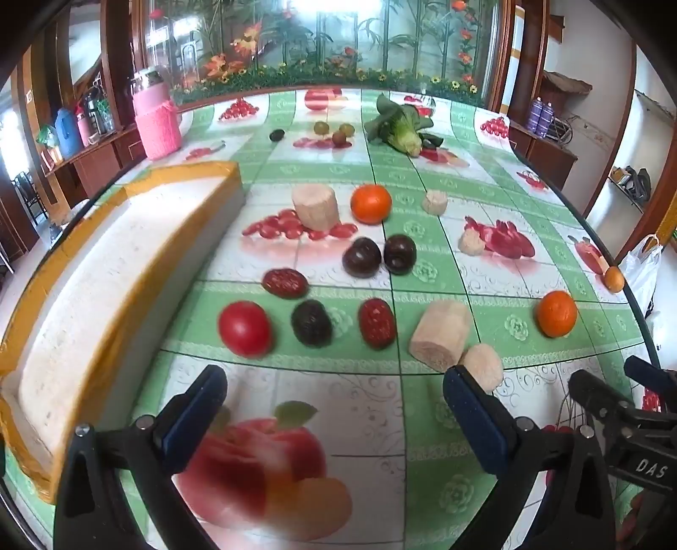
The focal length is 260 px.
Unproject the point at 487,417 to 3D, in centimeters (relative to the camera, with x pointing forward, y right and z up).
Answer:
(6.8, 5.1, -4.2)

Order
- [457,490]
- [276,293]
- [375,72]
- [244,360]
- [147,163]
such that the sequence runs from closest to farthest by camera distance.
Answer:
[457,490]
[244,360]
[276,293]
[147,163]
[375,72]

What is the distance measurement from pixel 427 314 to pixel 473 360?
37 mm

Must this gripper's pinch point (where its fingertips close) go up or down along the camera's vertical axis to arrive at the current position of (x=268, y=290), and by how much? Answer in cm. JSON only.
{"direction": "up", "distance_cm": 3.6}

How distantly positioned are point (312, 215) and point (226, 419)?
0.508ft

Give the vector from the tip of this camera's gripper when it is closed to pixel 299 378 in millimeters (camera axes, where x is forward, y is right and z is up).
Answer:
(3, -19, -12)

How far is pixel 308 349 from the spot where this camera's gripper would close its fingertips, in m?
0.02

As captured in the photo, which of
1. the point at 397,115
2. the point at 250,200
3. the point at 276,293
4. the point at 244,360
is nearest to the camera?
the point at 244,360

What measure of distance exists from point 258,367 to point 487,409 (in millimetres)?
115

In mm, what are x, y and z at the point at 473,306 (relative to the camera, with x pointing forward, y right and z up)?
(167, 99, -10)

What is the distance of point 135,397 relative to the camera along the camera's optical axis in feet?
0.36

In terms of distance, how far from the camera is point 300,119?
428mm

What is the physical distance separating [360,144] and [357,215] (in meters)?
0.21

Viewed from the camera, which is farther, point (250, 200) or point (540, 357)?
point (250, 200)

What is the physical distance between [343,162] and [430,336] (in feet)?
0.85

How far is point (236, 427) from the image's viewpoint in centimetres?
11.3

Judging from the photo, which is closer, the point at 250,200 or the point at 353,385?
the point at 353,385

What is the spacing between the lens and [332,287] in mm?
174

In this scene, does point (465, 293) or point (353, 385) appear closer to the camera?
point (353, 385)

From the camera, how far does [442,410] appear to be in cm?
12.2

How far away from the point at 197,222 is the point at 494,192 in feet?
1.12

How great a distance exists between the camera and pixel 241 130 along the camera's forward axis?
15.97 inches

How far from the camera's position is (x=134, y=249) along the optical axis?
196mm

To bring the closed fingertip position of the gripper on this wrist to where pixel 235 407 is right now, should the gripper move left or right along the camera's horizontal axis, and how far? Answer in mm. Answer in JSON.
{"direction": "left", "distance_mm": 52}

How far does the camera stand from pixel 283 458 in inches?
4.16

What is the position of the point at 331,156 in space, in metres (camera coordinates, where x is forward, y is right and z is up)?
(0.309, -0.004, 0.177)

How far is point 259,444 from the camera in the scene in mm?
109
